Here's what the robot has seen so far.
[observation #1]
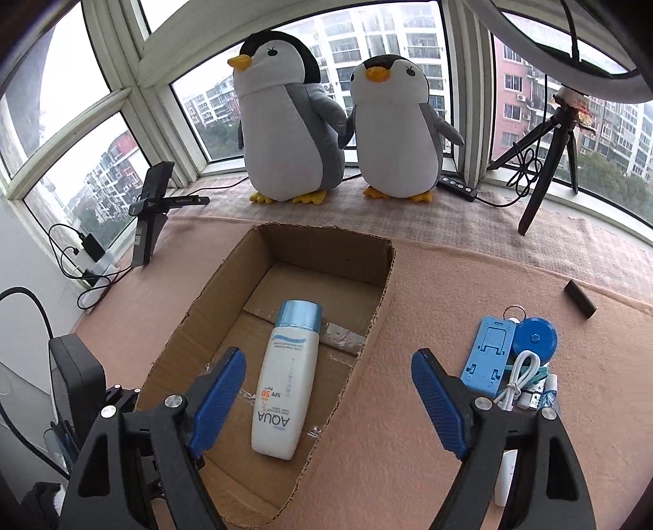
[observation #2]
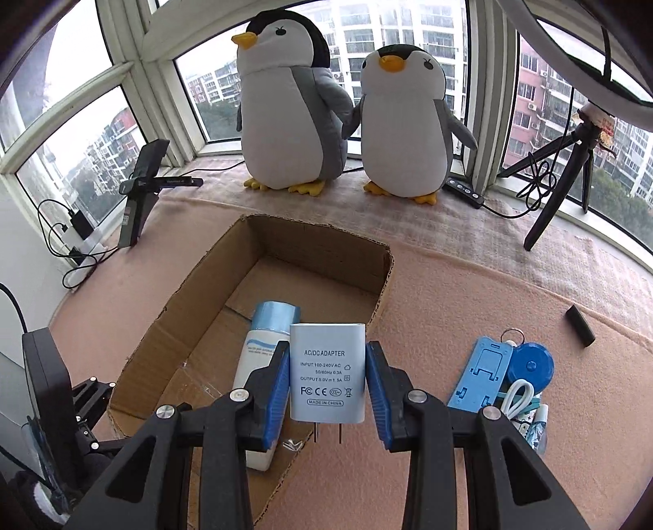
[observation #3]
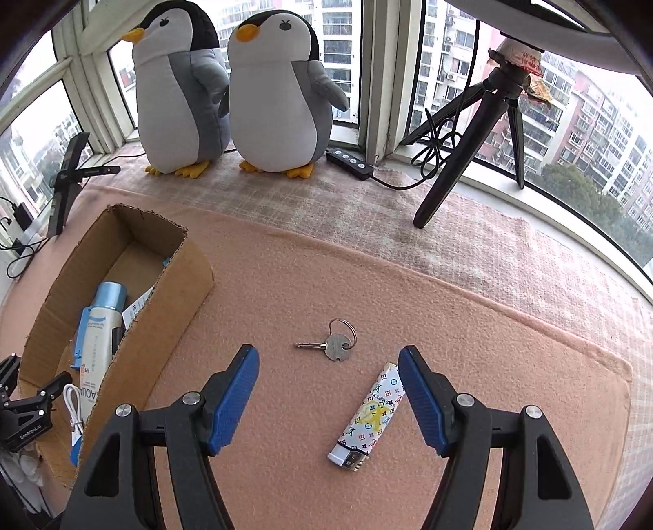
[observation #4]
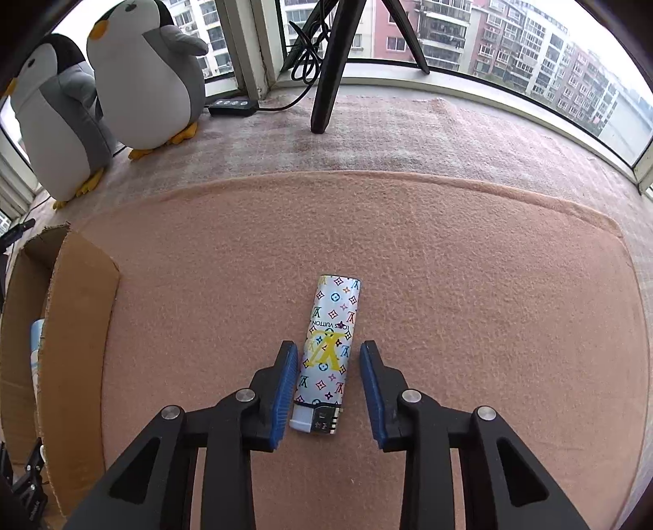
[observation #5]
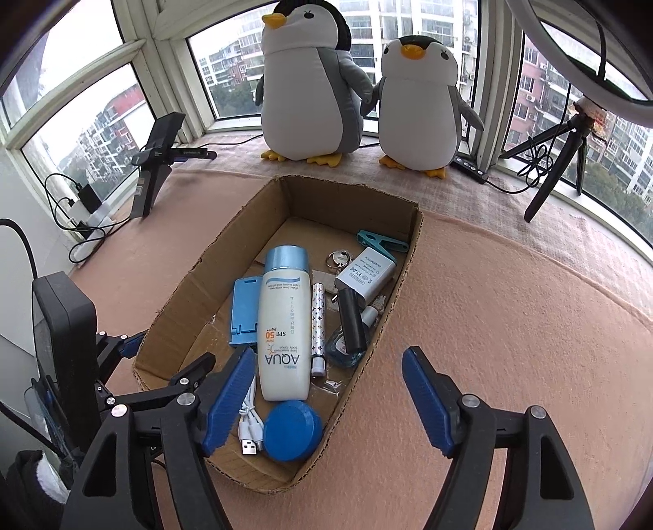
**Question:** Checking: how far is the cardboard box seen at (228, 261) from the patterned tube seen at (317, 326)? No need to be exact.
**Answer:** The real-world distance between the cardboard box seen at (228, 261) and the patterned tube seen at (317, 326) is approximately 117mm.

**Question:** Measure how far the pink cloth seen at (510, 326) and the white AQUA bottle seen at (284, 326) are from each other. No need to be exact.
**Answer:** Between the pink cloth seen at (510, 326) and the white AQUA bottle seen at (284, 326), the distance is 219mm.

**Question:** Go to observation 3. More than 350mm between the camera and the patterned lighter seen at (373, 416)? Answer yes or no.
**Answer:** No

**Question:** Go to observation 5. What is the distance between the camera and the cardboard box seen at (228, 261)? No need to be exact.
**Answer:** In camera coordinates, the cardboard box seen at (228, 261) has a depth of 245mm.

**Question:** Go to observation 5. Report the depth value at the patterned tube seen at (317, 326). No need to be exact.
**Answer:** The depth of the patterned tube seen at (317, 326) is 202mm.

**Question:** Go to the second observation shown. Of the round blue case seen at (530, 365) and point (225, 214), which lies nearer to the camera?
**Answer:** Between the round blue case seen at (530, 365) and point (225, 214), the lens is nearest to the round blue case seen at (530, 365).

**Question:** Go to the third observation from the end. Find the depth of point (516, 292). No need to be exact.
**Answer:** From the lens, point (516, 292) is about 204mm away.

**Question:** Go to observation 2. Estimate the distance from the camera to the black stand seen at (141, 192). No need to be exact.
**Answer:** The z-distance from the camera to the black stand seen at (141, 192) is 359mm.

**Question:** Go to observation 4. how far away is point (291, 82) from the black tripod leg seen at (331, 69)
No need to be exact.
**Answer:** A string stretched from the black tripod leg seen at (331, 69) to point (291, 82) would measure 117mm.

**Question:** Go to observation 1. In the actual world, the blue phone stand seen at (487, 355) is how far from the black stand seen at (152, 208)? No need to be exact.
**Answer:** The distance of the blue phone stand seen at (487, 355) from the black stand seen at (152, 208) is about 559mm.

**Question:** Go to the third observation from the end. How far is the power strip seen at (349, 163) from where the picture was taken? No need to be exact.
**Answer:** From the lens, the power strip seen at (349, 163) is about 290mm away.

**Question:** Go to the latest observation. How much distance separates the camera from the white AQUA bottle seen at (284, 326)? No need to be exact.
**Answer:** By my estimate, the white AQUA bottle seen at (284, 326) is 200mm from the camera.

